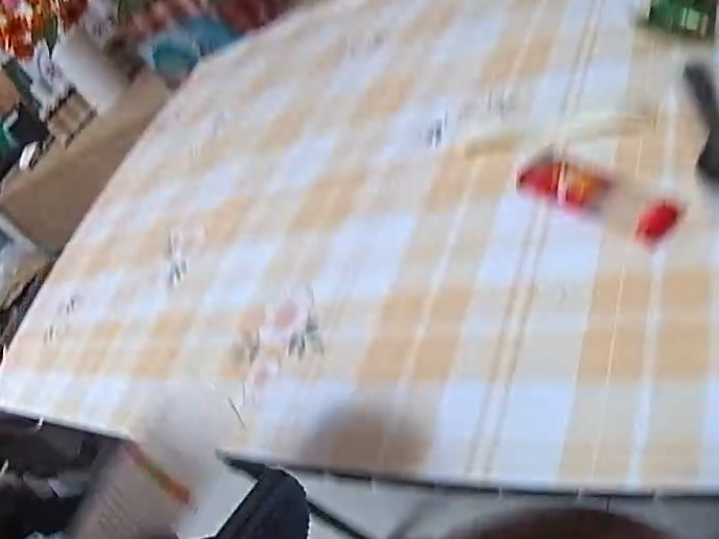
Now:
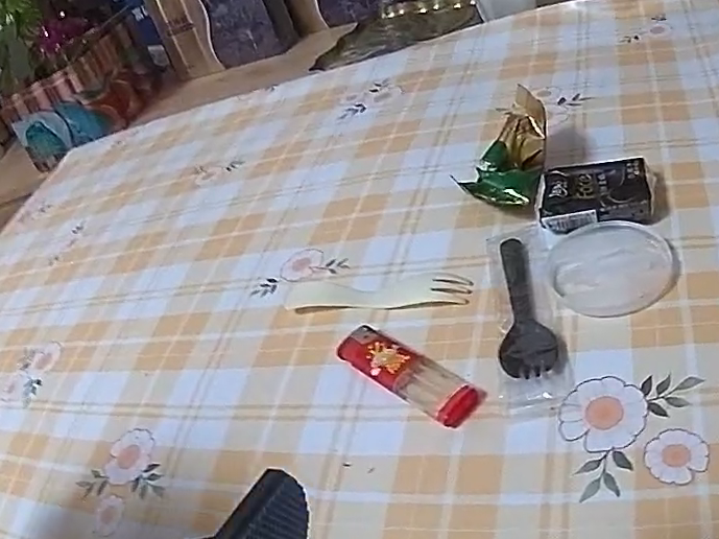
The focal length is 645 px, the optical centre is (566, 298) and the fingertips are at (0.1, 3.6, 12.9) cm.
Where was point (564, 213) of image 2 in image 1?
out of view
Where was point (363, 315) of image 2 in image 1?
[542, 147]
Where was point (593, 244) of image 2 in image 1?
out of view
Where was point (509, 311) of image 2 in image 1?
[702, 129]
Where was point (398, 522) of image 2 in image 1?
[597, 345]
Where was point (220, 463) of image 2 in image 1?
[389, 308]
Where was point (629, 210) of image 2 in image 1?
out of view
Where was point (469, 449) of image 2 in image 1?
[672, 265]
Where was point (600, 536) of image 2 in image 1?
out of view
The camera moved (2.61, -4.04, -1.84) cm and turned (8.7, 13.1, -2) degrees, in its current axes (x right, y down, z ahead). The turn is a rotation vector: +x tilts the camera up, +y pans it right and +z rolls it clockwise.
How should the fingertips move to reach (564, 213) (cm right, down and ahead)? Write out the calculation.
Match in image 1: out of view, so can't triangulate
Estimated depth ≈ 35.9 cm
Right of the camera = (x − centre x) × depth ÷ focal length = (564 − 566) × 35.9 ÷ 645 = -0.1 cm
Down from the camera = (y − centre y) × depth ÷ focal length = (213 − 298) × 35.9 ÷ 645 = -4.7 cm
Offset = (right, down, depth) − fingertips = (-0.1, -4.7, 35.9) − (0.1, 3.6, 12.9) = (-0.2, -8.3, 23.0) cm
Between the fingers? no
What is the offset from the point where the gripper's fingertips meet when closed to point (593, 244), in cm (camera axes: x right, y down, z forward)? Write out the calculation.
Match in image 1: out of view, so can't triangulate
Estimated depth ≈ 35.4 cm
Right of the camera = (x − centre x) × depth ÷ focal length = (593 − 566) × 35.4 ÷ 645 = 1.5 cm
Down from the camera = (y − centre y) × depth ÷ focal length = (244 − 298) × 35.4 ÷ 645 = -3.0 cm
Offset = (right, down, depth) − fingertips = (1.5, -3.0, 35.4) − (0.1, 3.6, 12.9) = (1.4, -6.6, 22.5) cm
Between the fingers? no
